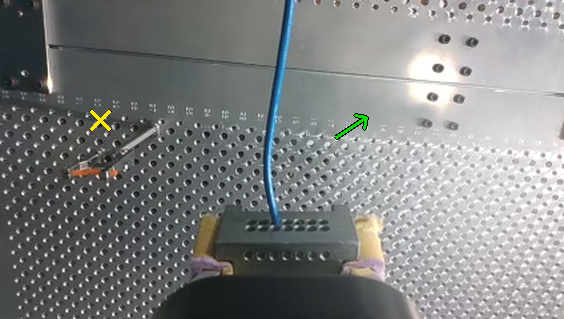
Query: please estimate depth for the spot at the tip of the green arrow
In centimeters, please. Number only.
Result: 45.1
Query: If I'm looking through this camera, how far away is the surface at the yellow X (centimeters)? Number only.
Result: 44.8
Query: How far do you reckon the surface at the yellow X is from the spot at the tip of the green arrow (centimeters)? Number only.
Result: 29.8
